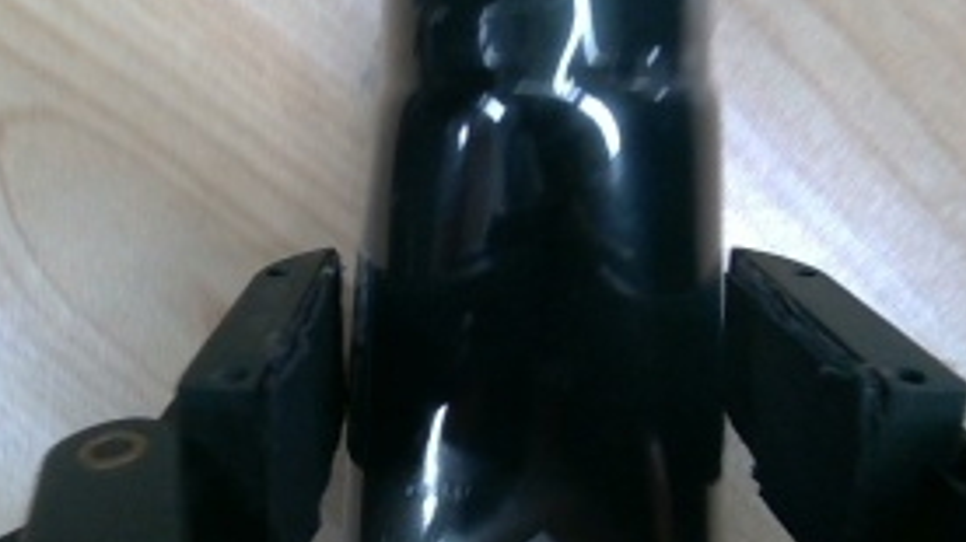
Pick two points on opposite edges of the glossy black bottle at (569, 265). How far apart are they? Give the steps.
True span ~ 3.5 cm
Edges: (362, 265), (715, 265)
Apparent span = 715 - 362 = 353 px
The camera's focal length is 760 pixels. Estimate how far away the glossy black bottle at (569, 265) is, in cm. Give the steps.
Depth = focal length * true span / apparent span = 760 * 3.5 / 353 = 7.5 cm
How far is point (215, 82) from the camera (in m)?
0.112
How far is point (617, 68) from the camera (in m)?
0.068
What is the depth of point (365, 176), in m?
0.112
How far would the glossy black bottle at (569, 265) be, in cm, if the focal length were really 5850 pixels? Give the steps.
Depth = focal length * true span / apparent span = 5850 * 3.5 / 353 = 58.0 cm
